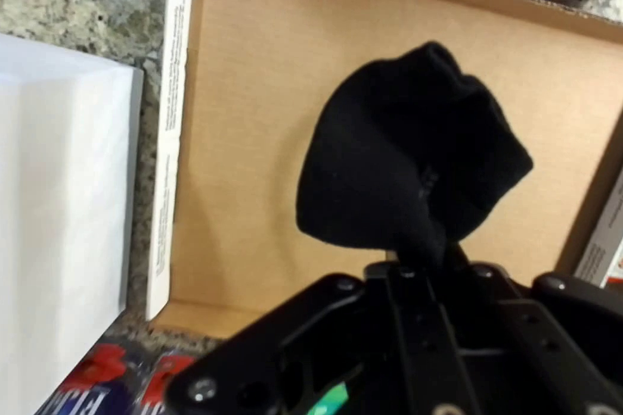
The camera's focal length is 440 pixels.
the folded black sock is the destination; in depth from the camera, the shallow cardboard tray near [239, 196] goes closer
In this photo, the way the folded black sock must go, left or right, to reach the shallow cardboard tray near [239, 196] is left.
